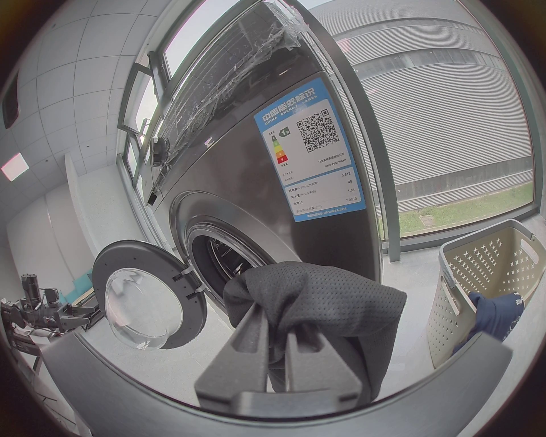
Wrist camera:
Q: Estimate the camera's range to the surface at (x=227, y=131). No need to be exact. Spell it out.
A: One hundred thirty-nine millimetres.
Q: Check whether the distance from the camera to the surface at (x=408, y=220) exceeds 400 millimetres. Return a boolean.
A: True
Q: Which is further into the scene, the surface at (x=374, y=124) or the surface at (x=290, y=235)?
A: The surface at (x=374, y=124).
Q: Give me the depth of the surface at (x=323, y=248). No need to be exact. Spell it out.
A: One hundred forty-three millimetres.
Q: Quick one: depth of the surface at (x=289, y=84)? No need to be exact. Spell it out.
A: Ninety-three millimetres.
Q: In the actual world, the surface at (x=323, y=248) is how far from the surface at (x=289, y=84)? No need to be exact. Spell it out.
A: One hundred fifty-two millimetres.
